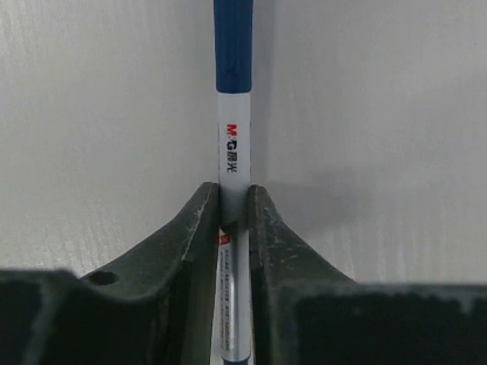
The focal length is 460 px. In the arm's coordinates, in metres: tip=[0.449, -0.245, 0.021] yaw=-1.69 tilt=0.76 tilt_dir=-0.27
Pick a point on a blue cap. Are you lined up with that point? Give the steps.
Blue cap: pixel (234, 20)
Where the gripper would land if lowered vertically: (255, 191)
Error right in the image ≈ -0.009 m
Error up in the image ≈ 0.054 m
Image right, in the arm's axes = (cos(yaw), sin(yaw)) = (cos(-1.69), sin(-1.69)) = (-0.119, -0.993)
Image up, in the arm's axes = (-sin(yaw), cos(yaw)) = (0.993, -0.119)
Move = error right × image right + error up × image up = -0.009 × (-0.119, -0.993) + 0.054 × (0.993, -0.119) = (0.055, 0.003) m
Target = tip + move = (0.449, -0.245) + (0.055, 0.003) = (0.504, -0.242) m
Distance to move = √(0.055² + 0.003²) = 0.055 m
Lined up (within 0.02 m)? 0.055 ≥ 0.02, so no
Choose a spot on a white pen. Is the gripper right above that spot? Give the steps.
White pen: pixel (234, 130)
Where the gripper would land if lowered vertically: (255, 191)
Error right in the image ≈ -0.008 m
Error up in the image ≈ 0.023 m
Image right, in the arm's axes = (cos(yaw), sin(yaw)) = (cos(-1.69), sin(-1.69)) = (-0.119, -0.993)
Image up, in the arm's axes = (-sin(yaw), cos(yaw)) = (0.993, -0.119)
Move = error right × image right + error up × image up = -0.008 × (-0.119, -0.993) + 0.023 × (0.993, -0.119) = (0.024, 0.005) m
Target = tip + move = (0.449, -0.245) + (0.024, 0.005) = (0.473, -0.240) m
Distance to move = √(0.024² + 0.005²) = 0.025 m
Lined up (within 0.02 m)? 0.025 ≥ 0.02, so no
